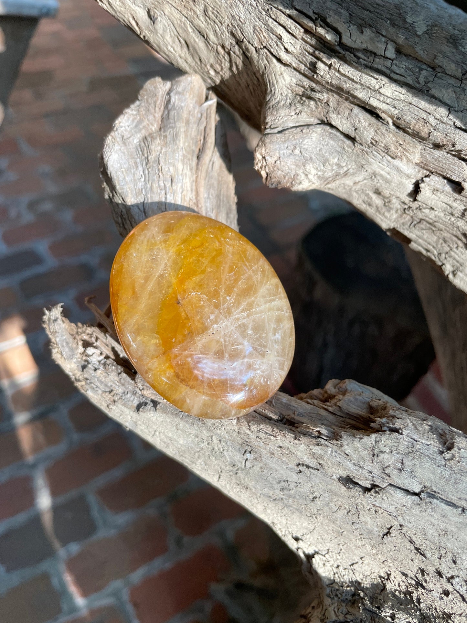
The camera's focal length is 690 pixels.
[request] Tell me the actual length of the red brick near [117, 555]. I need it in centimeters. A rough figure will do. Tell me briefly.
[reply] Roughly 19 centimeters at its longest.
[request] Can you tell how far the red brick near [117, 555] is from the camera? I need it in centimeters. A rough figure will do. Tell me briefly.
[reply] 123 centimeters, roughly.
